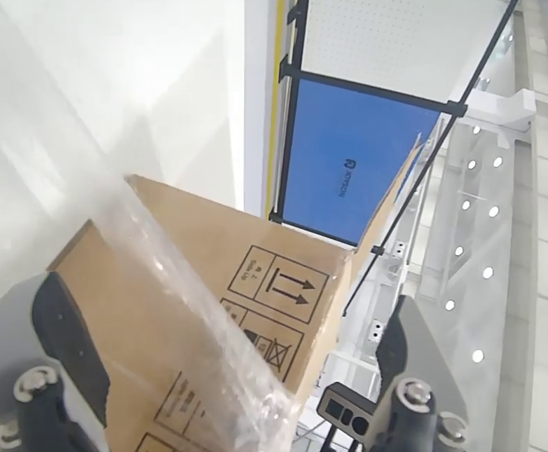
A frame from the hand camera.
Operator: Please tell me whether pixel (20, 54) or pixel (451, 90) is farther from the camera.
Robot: Pixel (451, 90)
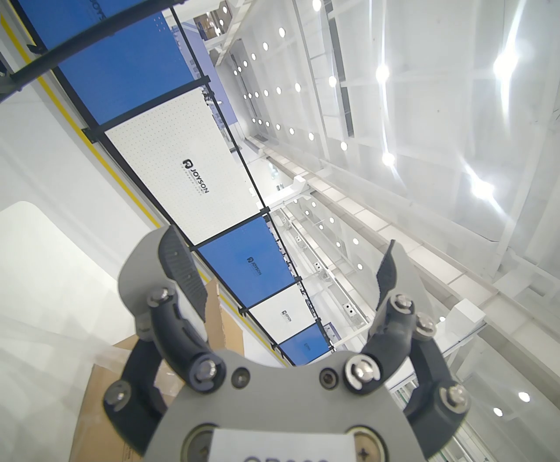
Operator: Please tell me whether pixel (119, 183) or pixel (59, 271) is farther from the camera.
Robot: Pixel (119, 183)
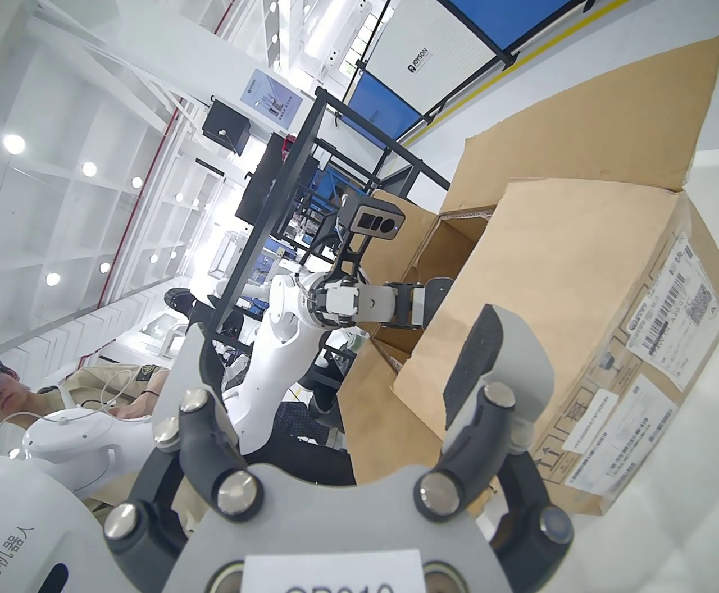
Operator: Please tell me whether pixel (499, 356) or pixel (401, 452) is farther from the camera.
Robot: Pixel (401, 452)
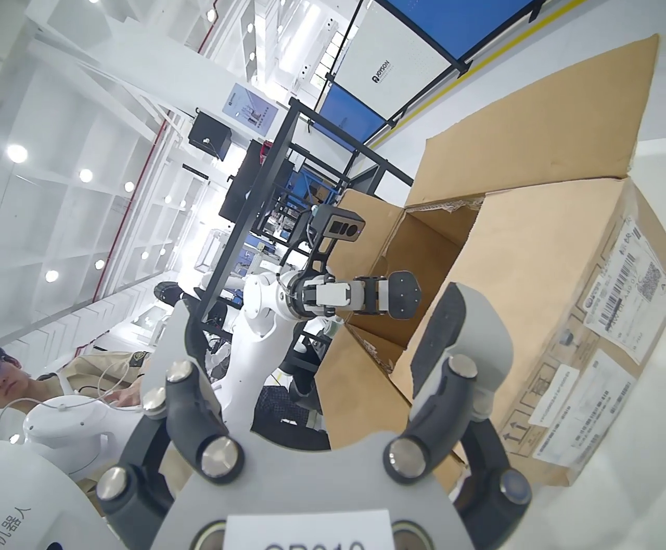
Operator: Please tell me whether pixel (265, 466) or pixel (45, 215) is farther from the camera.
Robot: Pixel (45, 215)
